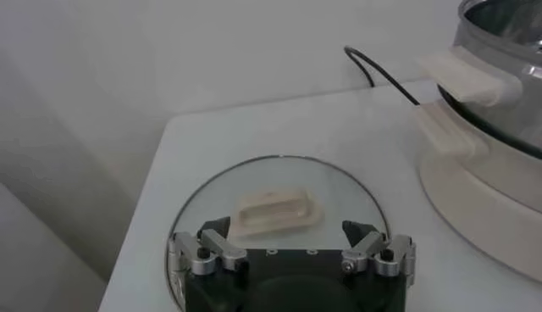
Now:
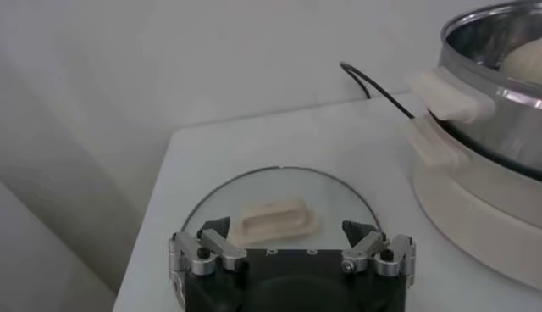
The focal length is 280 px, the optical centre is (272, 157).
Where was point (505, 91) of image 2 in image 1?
[532, 68]
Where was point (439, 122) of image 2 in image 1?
[455, 107]
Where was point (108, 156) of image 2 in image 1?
[100, 143]
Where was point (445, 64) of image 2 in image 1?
[462, 42]
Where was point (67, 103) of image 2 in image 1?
[56, 85]
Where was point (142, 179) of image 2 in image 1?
[136, 167]
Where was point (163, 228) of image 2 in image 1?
[156, 217]
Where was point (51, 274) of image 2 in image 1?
[40, 264]
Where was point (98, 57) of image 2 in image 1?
[88, 36]
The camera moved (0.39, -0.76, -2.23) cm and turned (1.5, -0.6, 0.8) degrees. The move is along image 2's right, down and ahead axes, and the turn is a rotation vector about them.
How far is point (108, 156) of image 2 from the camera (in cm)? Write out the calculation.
Match in image 1: (100, 143)
Lens distortion: small
Without the rotation = (100, 143) rotated by (-1.5, 0.6, -0.8) degrees = (104, 153)
Shift in x = 104 - 108 = -4 px, too small to triangulate
Depth ≈ 64.6 cm
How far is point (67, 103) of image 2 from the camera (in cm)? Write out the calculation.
Match in image 1: (56, 85)
Lens distortion: small
Without the rotation = (56, 85) rotated by (-1.5, 0.6, -0.8) degrees = (61, 96)
Shift in y = 96 - 103 = -7 px, too small to triangulate
Depth ≈ 56.1 cm
